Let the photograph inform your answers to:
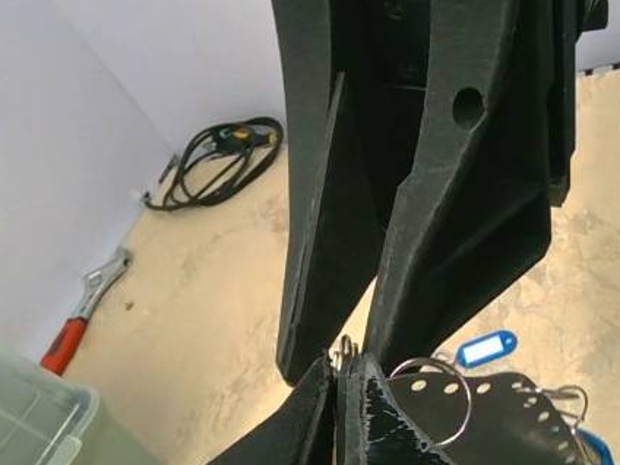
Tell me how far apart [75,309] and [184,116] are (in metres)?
0.340

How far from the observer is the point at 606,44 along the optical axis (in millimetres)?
674

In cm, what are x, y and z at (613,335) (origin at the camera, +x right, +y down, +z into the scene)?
(21.8, 7.4, 42.7)

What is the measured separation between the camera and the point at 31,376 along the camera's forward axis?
1.538ft

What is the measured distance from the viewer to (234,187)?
856mm

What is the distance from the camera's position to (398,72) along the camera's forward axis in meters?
0.171

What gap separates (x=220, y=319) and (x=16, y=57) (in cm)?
47.4

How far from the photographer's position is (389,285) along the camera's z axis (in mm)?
152

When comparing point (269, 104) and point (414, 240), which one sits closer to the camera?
point (414, 240)

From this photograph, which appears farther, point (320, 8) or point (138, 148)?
point (138, 148)

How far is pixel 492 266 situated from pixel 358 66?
0.067 meters

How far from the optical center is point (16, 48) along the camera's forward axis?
2.882 ft

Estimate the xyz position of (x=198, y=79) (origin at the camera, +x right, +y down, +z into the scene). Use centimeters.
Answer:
(-15.8, -21.9, 93.9)

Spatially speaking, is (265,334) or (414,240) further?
(265,334)

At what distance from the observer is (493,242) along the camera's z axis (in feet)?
0.577

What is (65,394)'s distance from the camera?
1.596 ft

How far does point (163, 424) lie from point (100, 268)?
326 millimetres
